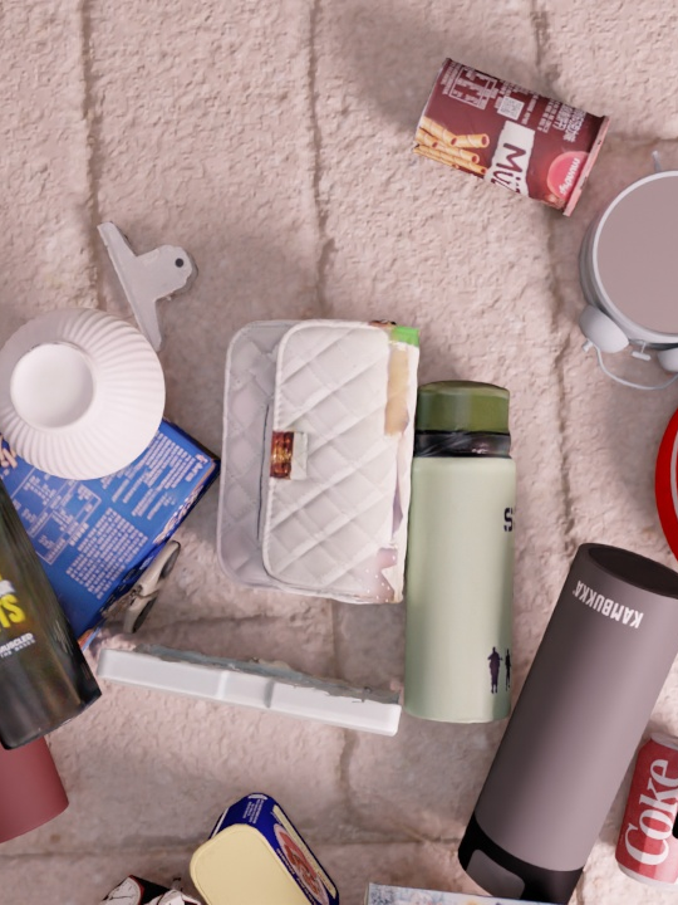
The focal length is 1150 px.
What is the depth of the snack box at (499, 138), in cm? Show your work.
Endpoints: (427, 100), (592, 168)
True span ≈ 12.4 cm
Span in pixels = √((592 − 427)² + (168 − 100)²) = 178 px
Depth = focal length × true span ÷ span in pixels = 1150 × 12.4 ÷ 178 = 80.1 cm
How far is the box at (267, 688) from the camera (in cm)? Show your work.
Endpoints: (95, 654), (402, 715)
True span ≈ 21.3 cm
Span in pixels = √((402 − 95)² + (715 − 654)²) = 313 px
Depth = focal length × true span ÷ span in pixels = 1150 × 21.3 ÷ 313 = 78.3 cm
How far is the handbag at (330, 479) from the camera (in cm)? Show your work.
Endpoints: (318, 319), (318, 597)
True span ≈ 19.2 cm
Span in pixels = 597 − 319 = 278 px
Depth = focal length × true span ÷ span in pixels = 1150 × 19.2 ÷ 278 = 79.4 cm
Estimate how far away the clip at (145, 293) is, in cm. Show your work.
Endpoints: (104, 221), (161, 350)
True span ≈ 10.2 cm
Span in pixels = √((161 − 104)² + (350 − 221)²) = 141 px
Depth = focal length × true span ÷ span in pixels = 1150 × 10.2 ÷ 141 = 83.2 cm
